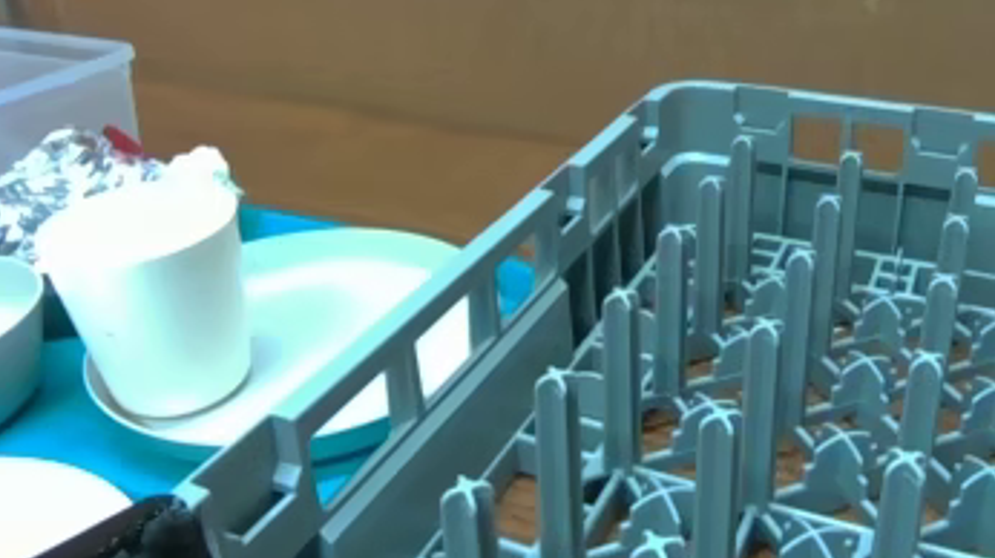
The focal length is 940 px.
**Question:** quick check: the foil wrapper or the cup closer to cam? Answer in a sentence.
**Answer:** The cup is nearer the lens.

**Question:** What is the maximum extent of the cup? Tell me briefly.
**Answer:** 0.100 metres, roughly.

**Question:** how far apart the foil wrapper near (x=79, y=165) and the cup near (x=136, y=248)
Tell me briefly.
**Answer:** About 0.141 metres, straight-line.

